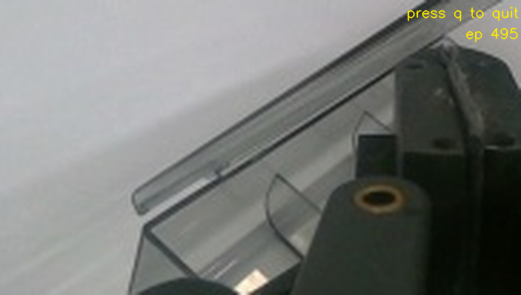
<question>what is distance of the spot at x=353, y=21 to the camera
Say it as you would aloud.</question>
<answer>thirty-six centimetres</answer>
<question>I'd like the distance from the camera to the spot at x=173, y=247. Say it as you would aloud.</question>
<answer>twenty-two centimetres</answer>
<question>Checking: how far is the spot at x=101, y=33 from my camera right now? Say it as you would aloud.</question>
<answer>twenty-nine centimetres</answer>
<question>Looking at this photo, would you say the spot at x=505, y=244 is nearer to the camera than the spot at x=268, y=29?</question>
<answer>yes</answer>
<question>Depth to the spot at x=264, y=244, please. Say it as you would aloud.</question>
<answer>twenty-three centimetres</answer>
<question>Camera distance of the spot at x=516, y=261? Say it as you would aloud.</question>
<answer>eight centimetres</answer>
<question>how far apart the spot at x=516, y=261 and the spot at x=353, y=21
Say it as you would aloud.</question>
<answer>twenty-nine centimetres</answer>
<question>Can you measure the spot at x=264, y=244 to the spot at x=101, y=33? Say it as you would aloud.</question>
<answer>thirteen centimetres</answer>
